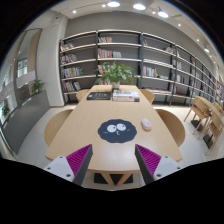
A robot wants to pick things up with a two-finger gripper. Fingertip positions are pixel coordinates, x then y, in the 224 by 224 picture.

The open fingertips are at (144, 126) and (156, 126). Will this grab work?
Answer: No

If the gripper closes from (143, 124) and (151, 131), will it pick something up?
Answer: No

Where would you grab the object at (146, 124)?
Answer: [[141, 128], [152, 126]]

